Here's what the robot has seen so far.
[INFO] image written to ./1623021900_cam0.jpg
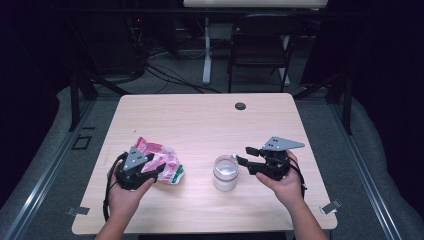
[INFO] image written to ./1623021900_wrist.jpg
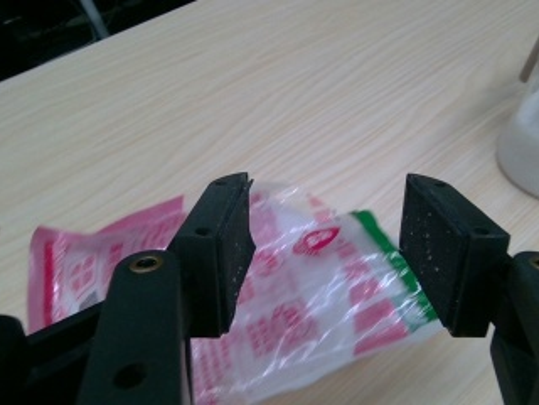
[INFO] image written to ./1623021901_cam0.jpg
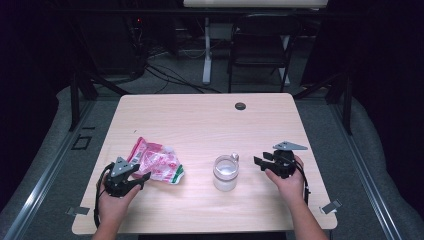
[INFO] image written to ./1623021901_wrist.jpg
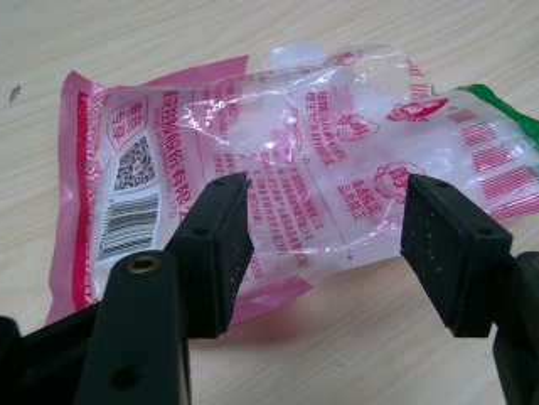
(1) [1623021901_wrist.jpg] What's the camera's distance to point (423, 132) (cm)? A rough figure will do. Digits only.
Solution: 15
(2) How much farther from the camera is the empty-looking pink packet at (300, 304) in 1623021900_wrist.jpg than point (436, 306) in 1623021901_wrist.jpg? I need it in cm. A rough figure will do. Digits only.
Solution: 9
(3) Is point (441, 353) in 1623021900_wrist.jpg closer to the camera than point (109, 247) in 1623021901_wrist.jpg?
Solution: no
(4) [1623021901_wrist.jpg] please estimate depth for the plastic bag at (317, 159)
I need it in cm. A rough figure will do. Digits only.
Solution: 15
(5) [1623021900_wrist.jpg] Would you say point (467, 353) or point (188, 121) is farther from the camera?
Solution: point (188, 121)
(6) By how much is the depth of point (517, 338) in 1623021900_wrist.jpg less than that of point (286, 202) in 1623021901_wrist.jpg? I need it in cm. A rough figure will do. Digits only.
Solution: 8
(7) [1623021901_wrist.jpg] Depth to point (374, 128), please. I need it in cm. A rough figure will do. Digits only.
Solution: 16
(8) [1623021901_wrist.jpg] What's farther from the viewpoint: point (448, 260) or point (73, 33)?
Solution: point (73, 33)
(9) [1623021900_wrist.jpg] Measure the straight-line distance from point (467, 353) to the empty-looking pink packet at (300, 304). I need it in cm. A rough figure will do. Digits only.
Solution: 10
